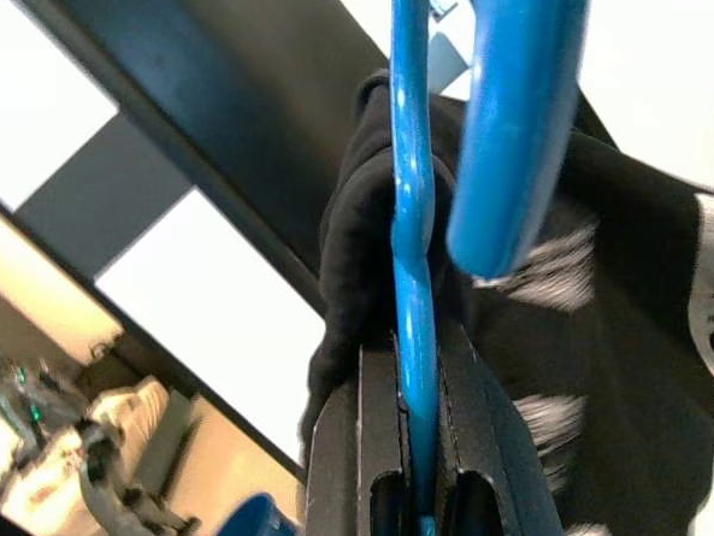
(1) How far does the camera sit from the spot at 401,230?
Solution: 7.4 centimeters
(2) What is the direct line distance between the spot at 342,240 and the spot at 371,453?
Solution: 3.6 centimeters
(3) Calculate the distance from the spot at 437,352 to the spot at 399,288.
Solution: 1.2 centimeters
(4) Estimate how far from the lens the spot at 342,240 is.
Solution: 8.7 centimeters
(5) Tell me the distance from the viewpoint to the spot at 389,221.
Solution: 8.1 centimeters
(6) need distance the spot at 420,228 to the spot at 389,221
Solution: 0.9 centimeters
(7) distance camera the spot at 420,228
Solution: 7.4 centimeters
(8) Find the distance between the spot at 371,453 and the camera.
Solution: 6.7 centimeters
